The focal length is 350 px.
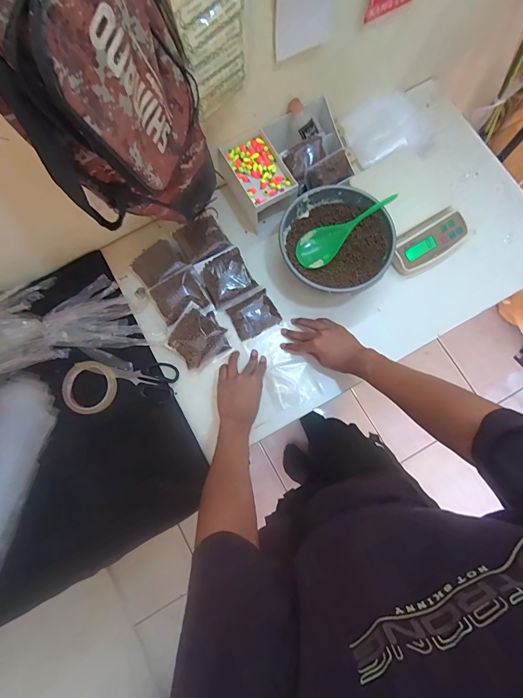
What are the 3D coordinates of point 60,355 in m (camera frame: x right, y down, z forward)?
(-0.373, 0.012, 0.656)

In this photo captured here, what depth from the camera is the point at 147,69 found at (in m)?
0.35

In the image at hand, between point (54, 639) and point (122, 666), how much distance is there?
262mm

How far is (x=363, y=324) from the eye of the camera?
713mm

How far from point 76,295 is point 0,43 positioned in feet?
1.61

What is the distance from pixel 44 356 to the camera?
0.64 metres

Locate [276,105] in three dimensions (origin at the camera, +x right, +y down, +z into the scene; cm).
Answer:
(2.8, -44.9, 65.3)

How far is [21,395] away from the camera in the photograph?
2.126 ft

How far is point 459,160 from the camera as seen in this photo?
0.73 metres

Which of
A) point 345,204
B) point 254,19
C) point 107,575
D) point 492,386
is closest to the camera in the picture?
point 254,19

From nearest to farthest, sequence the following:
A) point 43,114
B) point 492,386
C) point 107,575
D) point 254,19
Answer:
point 43,114 → point 254,19 → point 107,575 → point 492,386

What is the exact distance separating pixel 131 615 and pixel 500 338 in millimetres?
1637

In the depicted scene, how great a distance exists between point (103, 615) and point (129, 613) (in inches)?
5.26

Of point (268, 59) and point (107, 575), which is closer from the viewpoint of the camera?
point (268, 59)

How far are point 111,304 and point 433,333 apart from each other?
0.62 metres

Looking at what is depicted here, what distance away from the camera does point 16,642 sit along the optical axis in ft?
2.63

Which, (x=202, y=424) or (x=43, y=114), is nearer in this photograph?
(x=43, y=114)

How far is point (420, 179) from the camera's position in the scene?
2.341 feet

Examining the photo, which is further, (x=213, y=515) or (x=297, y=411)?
(x=297, y=411)

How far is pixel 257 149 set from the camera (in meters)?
0.67

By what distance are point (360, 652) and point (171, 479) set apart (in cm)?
45.1

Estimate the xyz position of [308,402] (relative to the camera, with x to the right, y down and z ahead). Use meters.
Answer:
(0.087, 0.098, 0.649)

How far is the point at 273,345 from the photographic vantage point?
680 mm
